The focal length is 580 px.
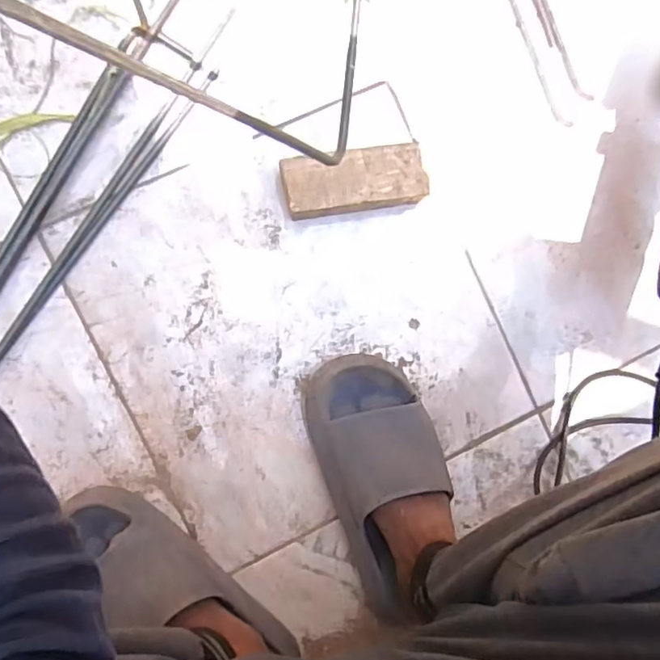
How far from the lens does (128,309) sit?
596 millimetres

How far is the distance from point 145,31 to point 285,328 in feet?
1.07

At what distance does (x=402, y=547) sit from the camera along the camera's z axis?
547 millimetres

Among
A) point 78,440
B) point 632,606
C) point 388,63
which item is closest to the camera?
point 632,606

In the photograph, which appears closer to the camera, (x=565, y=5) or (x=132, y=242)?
(x=132, y=242)

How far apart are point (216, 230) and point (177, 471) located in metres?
0.25

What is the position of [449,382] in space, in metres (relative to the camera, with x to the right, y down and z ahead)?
(0.132, 0.059, 0.642)

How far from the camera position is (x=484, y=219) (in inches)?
25.89

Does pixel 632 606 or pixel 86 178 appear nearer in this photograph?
pixel 632 606

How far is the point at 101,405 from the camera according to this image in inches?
22.99

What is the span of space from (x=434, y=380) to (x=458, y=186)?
0.707 feet

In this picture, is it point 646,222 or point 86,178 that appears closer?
point 86,178

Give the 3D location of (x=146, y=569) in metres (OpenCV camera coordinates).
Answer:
(-0.167, 0.217, 0.513)

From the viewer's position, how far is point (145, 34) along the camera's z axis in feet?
1.99

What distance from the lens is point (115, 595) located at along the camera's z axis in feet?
1.65

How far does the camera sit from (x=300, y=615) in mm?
603

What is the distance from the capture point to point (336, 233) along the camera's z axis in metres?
0.63

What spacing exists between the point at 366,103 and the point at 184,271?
26.2cm

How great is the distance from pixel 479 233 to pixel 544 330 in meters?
0.13

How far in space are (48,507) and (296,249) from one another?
0.42 m

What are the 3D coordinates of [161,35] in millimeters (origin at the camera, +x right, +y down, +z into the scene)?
(-170, -296, 609)

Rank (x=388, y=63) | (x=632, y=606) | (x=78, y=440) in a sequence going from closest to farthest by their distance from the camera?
1. (x=632, y=606)
2. (x=78, y=440)
3. (x=388, y=63)

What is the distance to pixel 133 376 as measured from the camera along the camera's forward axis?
23.29 inches
